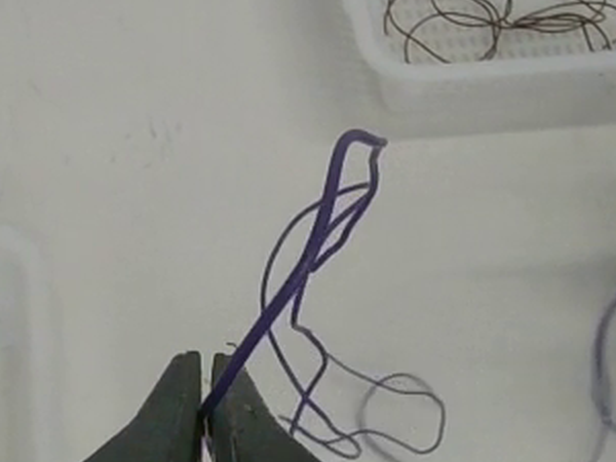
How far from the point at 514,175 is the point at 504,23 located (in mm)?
138

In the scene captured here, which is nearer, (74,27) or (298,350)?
(298,350)

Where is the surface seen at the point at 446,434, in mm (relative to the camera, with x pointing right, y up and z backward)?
(89, -137, -546)

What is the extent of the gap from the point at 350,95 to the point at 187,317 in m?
0.227

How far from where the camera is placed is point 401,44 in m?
0.678

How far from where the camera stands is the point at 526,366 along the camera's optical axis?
57.2cm

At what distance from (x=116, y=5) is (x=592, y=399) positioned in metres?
0.487

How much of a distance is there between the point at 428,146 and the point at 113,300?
26.9 cm

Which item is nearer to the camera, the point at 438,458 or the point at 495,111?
the point at 438,458

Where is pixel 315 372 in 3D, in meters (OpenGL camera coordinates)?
(0.001, -0.099, -0.558)

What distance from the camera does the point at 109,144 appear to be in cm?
62.7

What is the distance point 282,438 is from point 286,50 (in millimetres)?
605

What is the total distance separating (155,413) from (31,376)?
0.366 metres

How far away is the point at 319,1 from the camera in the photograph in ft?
2.303

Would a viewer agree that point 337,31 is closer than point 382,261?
No

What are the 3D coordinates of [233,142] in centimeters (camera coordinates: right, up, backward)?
(-6.3, 6.8, -63.5)

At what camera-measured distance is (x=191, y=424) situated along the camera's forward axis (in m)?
0.103

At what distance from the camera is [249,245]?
0.597 metres

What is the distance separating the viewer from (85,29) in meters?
0.675

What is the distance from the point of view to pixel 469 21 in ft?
2.274

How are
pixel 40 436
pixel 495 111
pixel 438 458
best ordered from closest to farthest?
pixel 40 436 → pixel 438 458 → pixel 495 111

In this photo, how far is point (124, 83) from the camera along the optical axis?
653 mm

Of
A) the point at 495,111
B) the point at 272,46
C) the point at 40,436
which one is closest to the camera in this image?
the point at 40,436
